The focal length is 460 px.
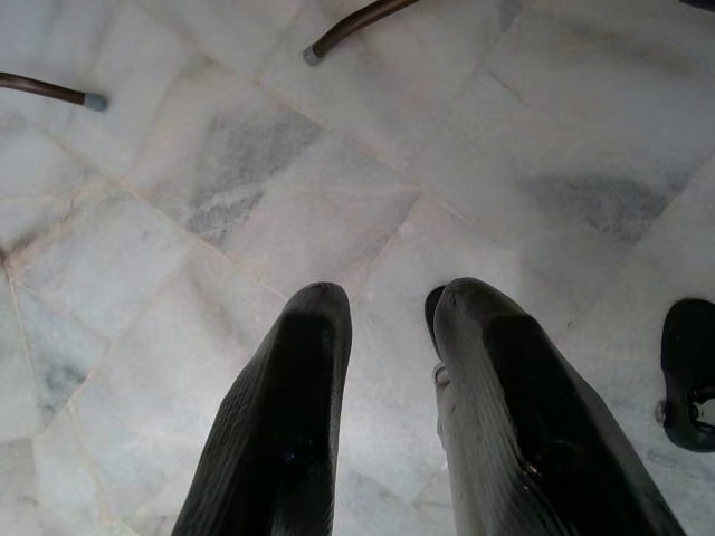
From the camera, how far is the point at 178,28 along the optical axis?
0.734 meters

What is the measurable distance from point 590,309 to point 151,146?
707mm

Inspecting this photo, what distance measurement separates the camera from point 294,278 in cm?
68.6

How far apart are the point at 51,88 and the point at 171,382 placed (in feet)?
1.637

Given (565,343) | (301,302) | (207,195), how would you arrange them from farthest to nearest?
1. (207,195)
2. (565,343)
3. (301,302)

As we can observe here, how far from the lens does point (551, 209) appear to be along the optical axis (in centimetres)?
62.6

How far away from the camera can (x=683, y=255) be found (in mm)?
600

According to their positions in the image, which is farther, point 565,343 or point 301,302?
point 565,343

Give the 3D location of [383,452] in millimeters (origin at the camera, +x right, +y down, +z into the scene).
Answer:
(33, 266, 657)

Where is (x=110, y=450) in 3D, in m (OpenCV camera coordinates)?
(-0.408, 0.296, 0.737)

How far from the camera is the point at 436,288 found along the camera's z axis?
0.648 meters

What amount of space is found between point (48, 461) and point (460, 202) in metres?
0.789

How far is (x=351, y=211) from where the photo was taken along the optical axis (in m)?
0.672

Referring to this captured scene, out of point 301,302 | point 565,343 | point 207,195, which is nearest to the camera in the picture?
point 301,302

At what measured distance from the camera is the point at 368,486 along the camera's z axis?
661 millimetres

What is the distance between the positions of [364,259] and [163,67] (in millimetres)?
458

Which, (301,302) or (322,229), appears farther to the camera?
(322,229)

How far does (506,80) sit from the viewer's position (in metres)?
0.638

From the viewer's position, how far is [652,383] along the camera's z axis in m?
0.600

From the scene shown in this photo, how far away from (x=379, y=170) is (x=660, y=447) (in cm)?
53.3

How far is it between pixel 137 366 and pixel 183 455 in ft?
0.519

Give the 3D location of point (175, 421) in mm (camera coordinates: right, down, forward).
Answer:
(-293, 242, 719)
